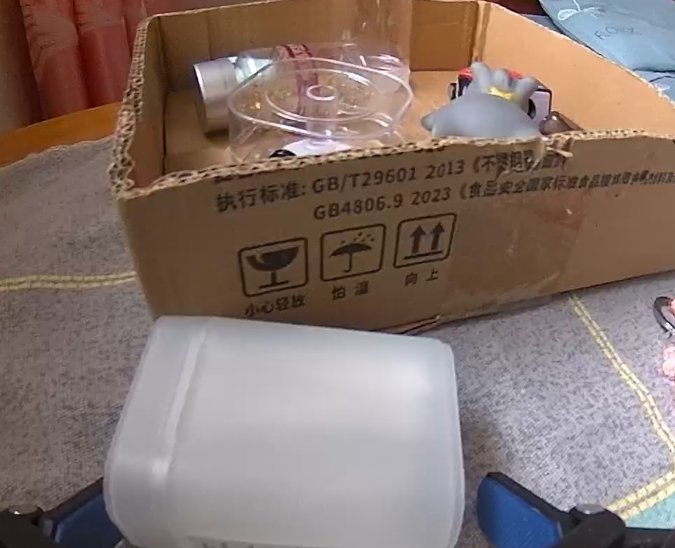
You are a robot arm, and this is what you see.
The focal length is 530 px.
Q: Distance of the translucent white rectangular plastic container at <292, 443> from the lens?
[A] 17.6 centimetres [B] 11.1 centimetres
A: B
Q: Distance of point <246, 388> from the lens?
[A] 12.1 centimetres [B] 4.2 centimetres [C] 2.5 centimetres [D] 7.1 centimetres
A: A
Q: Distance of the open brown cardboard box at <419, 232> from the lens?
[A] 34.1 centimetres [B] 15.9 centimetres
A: B
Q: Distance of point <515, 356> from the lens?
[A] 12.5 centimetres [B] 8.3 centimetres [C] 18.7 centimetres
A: C
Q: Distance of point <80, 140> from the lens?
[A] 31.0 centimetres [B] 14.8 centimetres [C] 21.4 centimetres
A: A
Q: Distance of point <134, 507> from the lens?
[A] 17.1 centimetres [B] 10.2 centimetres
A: B
